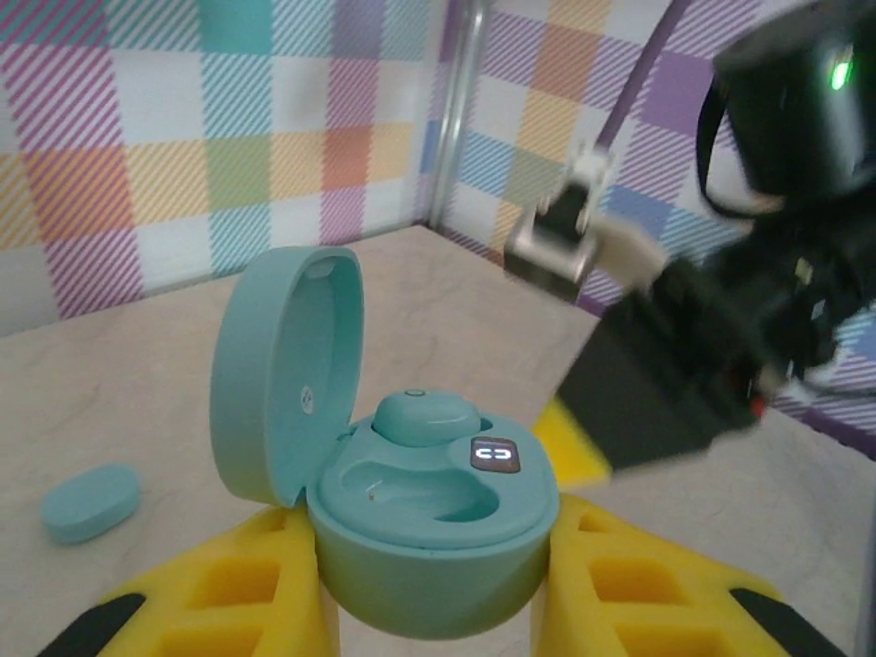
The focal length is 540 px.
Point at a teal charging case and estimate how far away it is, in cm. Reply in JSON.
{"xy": [430, 496], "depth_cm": 8.5}
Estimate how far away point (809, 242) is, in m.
0.219
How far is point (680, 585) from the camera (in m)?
0.062
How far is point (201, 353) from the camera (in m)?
0.544
